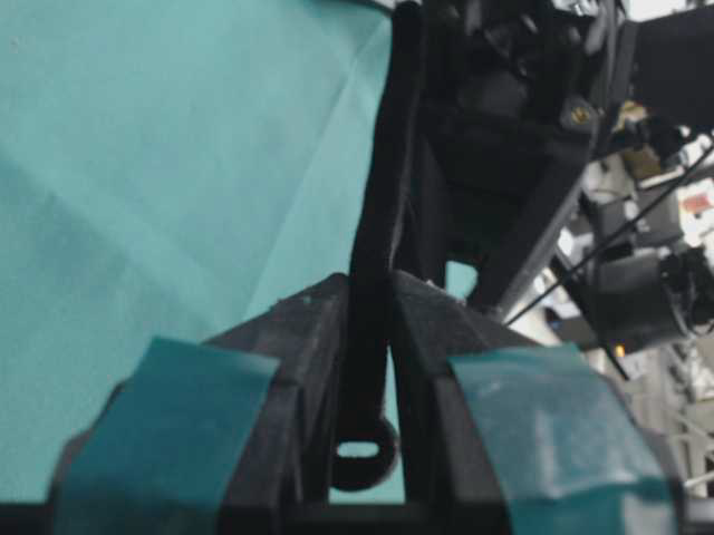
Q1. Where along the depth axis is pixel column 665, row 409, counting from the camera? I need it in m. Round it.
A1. 3.54 meters

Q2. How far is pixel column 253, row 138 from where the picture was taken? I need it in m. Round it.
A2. 0.50 meters

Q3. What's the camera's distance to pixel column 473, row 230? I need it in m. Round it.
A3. 0.25 meters

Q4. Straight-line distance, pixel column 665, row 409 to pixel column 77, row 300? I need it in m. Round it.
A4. 3.71 meters

